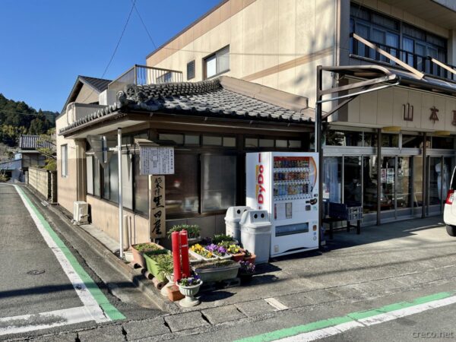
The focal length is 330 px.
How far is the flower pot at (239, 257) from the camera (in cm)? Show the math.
Endpoints: (231, 258), (244, 255)
Physical size ≈ 24.8 cm
Size in pixels = √((244 − 231)² + (258 − 255)²) = 13 px
Depth = focal length × physical size ÷ size in pixels = 330 × 24.8 ÷ 13 = 629.5 cm
